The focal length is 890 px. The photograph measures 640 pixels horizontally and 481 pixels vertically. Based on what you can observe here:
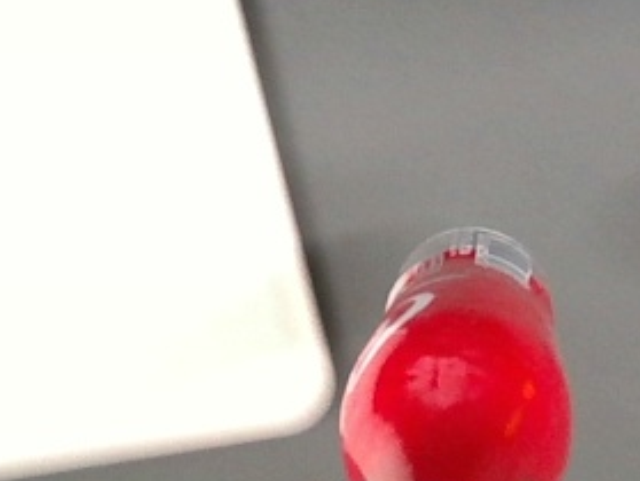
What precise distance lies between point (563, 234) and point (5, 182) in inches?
11.13

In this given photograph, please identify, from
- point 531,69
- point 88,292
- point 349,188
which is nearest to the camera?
point 531,69

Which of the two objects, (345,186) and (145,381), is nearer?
(345,186)

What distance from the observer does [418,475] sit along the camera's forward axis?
5.86 inches

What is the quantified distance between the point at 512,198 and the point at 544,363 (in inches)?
10.81

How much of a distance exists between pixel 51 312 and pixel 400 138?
20.7cm

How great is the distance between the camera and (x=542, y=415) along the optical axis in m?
0.16

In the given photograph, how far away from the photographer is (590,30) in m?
0.41

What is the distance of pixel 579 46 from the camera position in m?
0.41

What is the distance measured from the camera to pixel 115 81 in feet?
1.49

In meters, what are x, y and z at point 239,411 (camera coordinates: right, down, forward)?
(-0.042, 0.093, 0.496)

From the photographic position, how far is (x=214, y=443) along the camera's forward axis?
1.663 ft

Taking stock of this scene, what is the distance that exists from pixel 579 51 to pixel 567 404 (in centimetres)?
28.0

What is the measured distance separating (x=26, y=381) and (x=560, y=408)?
0.40 metres

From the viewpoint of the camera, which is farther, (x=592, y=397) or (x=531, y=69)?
(x=592, y=397)

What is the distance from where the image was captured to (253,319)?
0.48m

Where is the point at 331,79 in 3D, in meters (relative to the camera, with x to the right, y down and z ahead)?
(0.007, -0.079, 0.438)

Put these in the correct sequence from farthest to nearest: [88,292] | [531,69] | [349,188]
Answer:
1. [88,292]
2. [349,188]
3. [531,69]

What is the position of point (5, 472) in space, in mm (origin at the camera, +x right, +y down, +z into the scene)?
(-172, 130, 532)

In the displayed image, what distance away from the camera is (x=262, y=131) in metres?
0.45

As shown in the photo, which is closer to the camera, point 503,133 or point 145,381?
point 503,133

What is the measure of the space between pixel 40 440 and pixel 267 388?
0.432ft

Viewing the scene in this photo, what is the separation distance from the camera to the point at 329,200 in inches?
17.95
